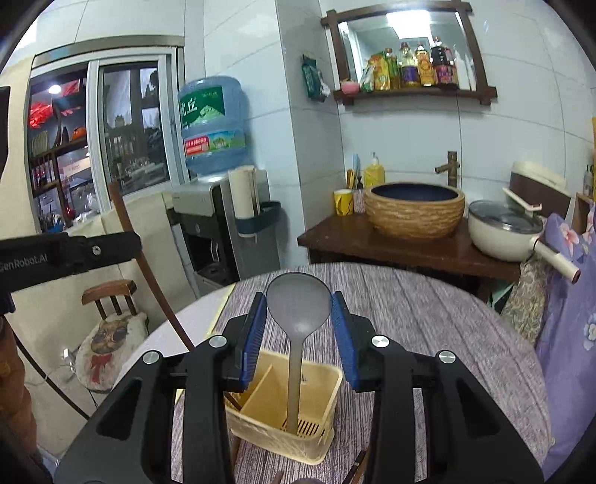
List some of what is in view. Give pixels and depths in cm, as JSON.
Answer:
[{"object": "basket", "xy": [320, 387], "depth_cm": 18.2}, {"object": "wooden counter", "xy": [409, 245], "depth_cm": 67.4}, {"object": "grey spoon", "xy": [298, 309], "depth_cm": 11.6}, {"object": "purple striped cloth", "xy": [428, 319], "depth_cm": 37.7}]

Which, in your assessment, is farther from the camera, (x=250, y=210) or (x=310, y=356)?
(x=250, y=210)

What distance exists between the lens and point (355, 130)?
3.313 feet

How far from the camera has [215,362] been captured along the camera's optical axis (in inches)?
2.61

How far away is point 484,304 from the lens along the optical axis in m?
0.366

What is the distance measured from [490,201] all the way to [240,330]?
88.1 centimetres

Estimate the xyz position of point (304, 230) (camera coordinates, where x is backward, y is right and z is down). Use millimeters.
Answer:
(-919, 23, -38)

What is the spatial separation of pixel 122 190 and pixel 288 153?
0.723m

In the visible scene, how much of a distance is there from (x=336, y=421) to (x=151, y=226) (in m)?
0.961

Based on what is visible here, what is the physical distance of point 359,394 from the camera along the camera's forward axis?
0.882 ft

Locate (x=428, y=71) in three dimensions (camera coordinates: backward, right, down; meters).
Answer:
(-0.625, 0.528, -0.686)

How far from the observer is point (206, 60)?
2.755ft

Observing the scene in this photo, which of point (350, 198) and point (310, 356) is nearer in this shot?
point (310, 356)

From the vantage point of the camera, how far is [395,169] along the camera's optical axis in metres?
0.976

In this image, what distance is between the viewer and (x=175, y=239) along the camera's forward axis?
0.944m

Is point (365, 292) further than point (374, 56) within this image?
No

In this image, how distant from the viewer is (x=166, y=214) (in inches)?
35.17

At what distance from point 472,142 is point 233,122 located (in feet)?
3.262
